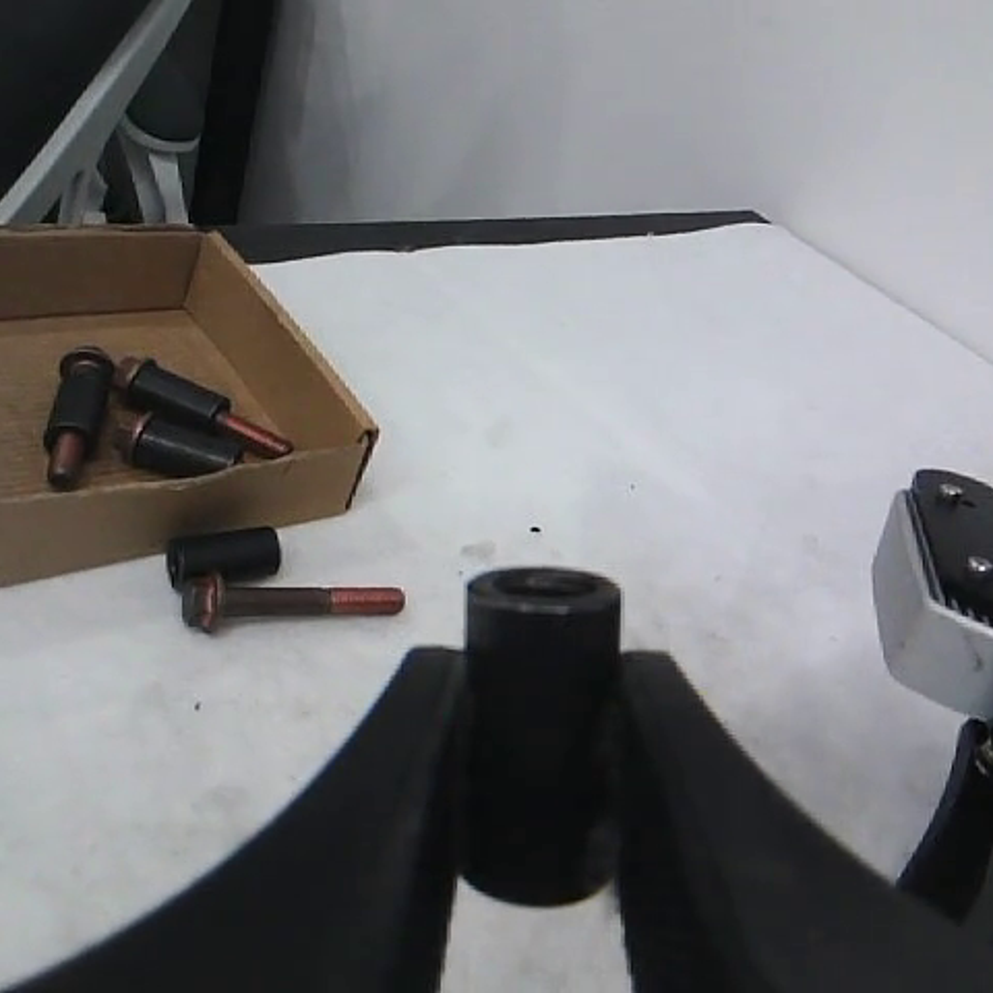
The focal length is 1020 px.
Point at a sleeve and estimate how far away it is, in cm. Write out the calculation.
Location: (543, 621)
Edge pixels: (534, 905), (544, 568)
Apparent span = √((544 - 534)² + (905 - 568)²) = 337 px
Physical span ≈ 3.6 cm
Depth = focal length × physical span / apparent span = 1020 × 3.6 / 337 = 10.9 cm
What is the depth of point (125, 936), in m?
0.064
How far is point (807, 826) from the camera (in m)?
0.081
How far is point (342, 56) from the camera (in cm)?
126.8
